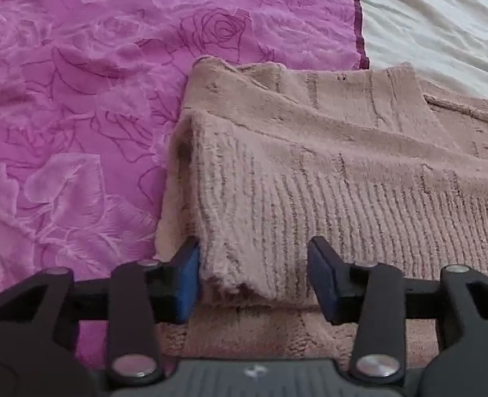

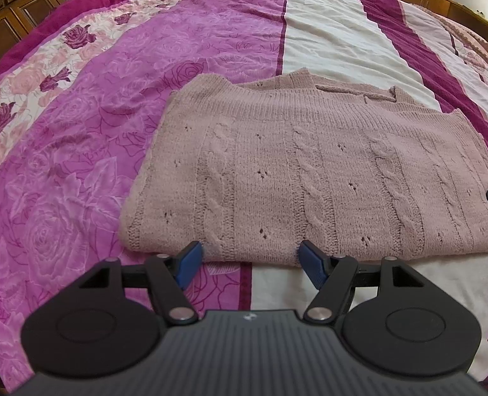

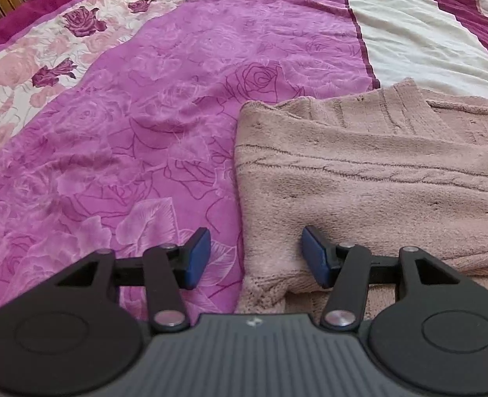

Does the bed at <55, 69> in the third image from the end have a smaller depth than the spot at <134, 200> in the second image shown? No
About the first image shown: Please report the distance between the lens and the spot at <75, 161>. Approximately 8.6 inches
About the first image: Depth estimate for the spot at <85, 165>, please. Approximately 8.6 inches
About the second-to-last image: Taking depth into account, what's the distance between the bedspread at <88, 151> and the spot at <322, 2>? Approximately 32.0 inches
